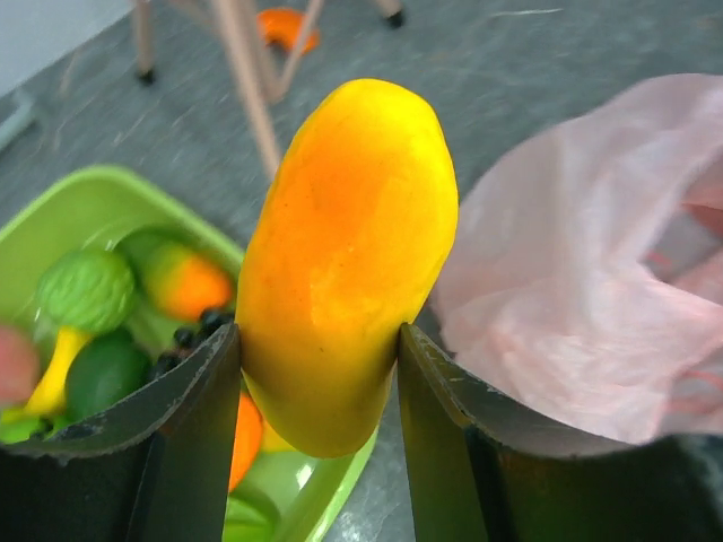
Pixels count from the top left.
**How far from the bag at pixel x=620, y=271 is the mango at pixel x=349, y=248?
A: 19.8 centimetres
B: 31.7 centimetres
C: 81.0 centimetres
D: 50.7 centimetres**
A

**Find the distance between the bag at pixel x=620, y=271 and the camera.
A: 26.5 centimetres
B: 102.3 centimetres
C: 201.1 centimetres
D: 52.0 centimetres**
A

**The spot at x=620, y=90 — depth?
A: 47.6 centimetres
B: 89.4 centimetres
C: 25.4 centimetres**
A

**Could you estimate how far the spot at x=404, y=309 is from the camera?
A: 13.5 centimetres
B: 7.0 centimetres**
A

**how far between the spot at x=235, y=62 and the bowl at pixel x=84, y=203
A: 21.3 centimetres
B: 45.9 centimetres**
A

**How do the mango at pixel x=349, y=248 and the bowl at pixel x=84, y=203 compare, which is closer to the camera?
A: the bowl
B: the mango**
B

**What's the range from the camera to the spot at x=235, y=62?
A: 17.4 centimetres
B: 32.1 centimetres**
B

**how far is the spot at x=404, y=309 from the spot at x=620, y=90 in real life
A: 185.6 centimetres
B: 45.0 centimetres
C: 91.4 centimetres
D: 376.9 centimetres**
B

